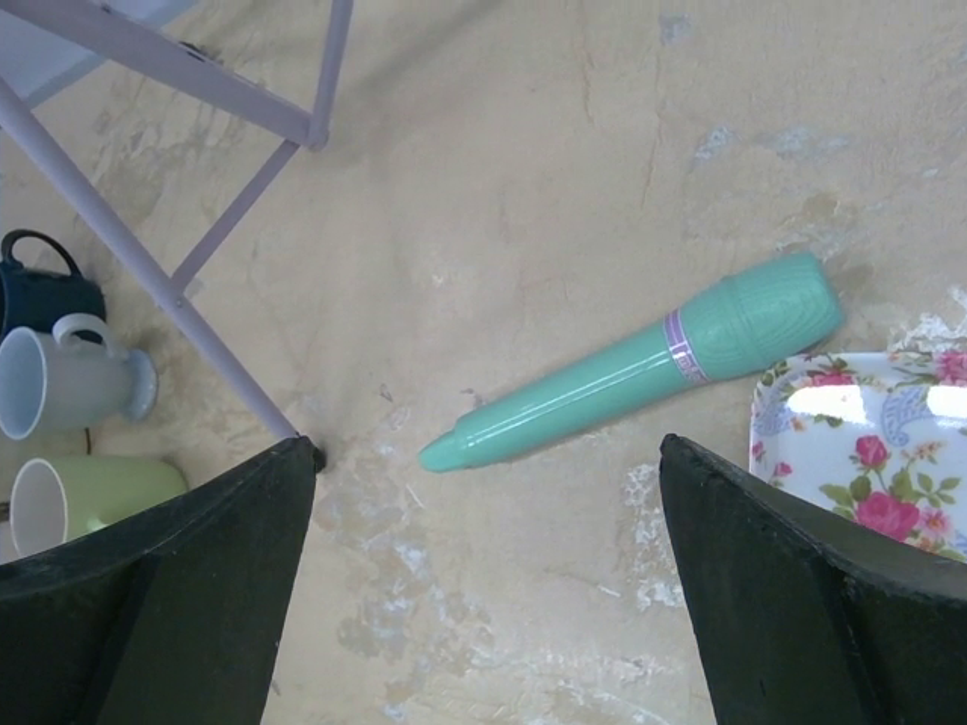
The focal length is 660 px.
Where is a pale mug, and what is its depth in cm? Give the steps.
Position in the image: (68, 381)
Opposite edges: (63, 317), (81, 427)
Apparent size = √((81 − 63)² + (427 − 317)²) = 111 px
Actual size ≈ 8.9 cm
Distance = focal length × actual size ÷ apparent size = 660 × 8.9 ÷ 111 = 52.9 cm
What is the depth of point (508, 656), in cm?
37.9
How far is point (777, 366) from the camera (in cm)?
29.4
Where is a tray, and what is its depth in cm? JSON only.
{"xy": [949, 446], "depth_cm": 27.1}
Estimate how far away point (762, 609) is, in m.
0.094
